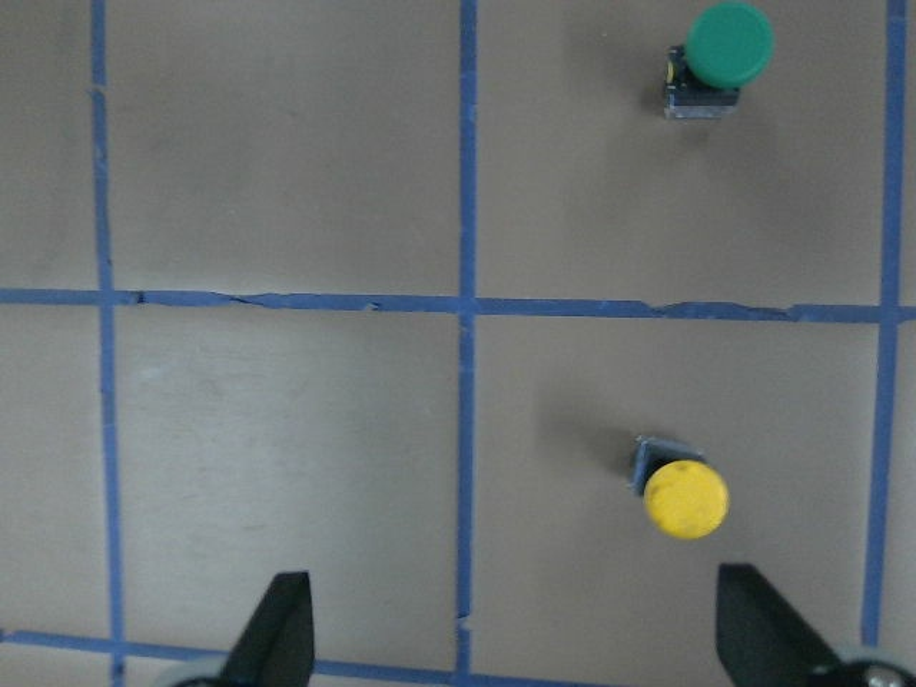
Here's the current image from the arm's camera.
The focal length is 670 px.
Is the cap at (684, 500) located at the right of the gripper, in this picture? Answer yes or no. Yes.
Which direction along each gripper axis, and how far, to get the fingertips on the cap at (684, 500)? 95 mm to the right; 35 mm down; 157 mm forward.
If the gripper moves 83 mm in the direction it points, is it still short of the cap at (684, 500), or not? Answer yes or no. Yes.
